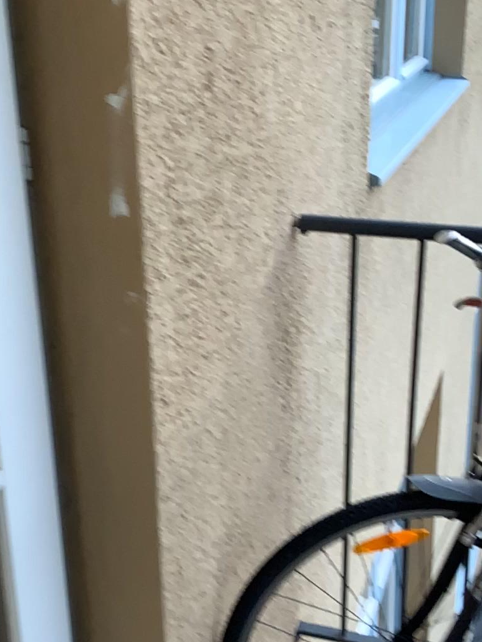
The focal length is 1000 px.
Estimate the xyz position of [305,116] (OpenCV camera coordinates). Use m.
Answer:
(0.13, -0.42, 2.04)

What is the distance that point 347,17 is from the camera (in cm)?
235

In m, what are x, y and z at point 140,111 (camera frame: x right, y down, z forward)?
(-0.13, -0.27, 1.27)

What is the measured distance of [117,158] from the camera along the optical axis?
1254 millimetres

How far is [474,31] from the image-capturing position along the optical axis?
14.2 feet

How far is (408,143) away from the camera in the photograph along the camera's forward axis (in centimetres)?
350

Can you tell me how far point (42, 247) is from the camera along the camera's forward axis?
1.32 m

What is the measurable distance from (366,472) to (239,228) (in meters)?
1.58

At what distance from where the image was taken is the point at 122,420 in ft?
4.57

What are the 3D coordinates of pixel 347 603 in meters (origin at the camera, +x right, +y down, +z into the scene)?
(0.31, 0.81, 2.90)

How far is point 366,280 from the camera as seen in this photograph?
3222 mm

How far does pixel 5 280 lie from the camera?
124 centimetres

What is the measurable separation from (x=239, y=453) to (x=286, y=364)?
0.27 meters

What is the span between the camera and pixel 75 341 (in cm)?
136

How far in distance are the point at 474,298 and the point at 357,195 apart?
0.94 m
